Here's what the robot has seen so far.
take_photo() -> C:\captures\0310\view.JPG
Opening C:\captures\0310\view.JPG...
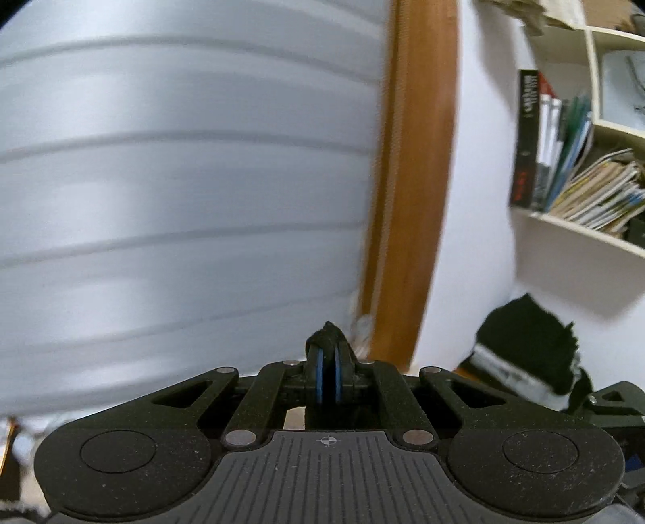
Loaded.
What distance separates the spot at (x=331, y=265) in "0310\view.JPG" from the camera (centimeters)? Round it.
48 centimetres

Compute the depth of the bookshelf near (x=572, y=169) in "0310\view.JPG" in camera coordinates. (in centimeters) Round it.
50 centimetres

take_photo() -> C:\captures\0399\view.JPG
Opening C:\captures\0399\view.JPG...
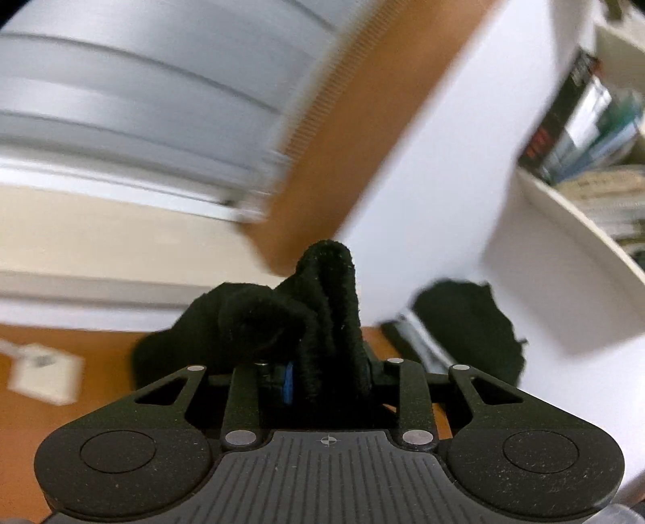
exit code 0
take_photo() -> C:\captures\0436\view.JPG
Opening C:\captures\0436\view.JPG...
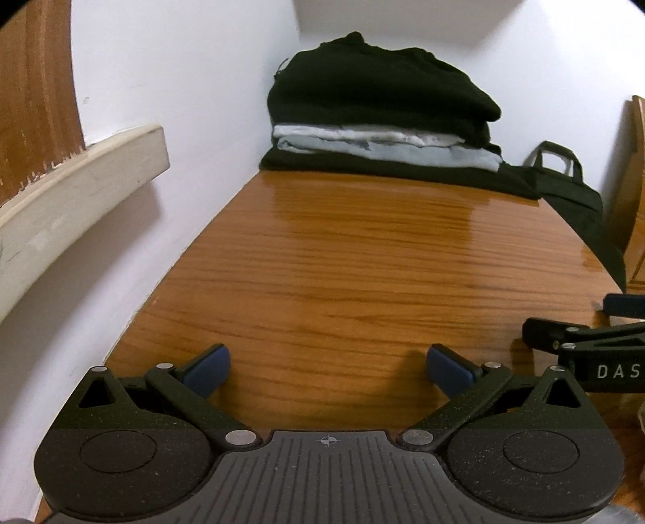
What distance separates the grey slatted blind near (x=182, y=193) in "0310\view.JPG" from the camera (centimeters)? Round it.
30 centimetres

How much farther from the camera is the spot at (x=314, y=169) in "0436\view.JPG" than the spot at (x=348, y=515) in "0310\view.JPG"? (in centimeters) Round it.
33 centimetres

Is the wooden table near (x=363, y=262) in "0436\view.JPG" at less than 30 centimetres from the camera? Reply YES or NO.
YES

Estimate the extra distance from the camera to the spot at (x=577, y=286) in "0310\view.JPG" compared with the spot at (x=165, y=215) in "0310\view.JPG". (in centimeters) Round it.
40 centimetres

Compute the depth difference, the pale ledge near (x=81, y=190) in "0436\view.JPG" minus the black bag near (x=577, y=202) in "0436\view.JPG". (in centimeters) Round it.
-40 centimetres

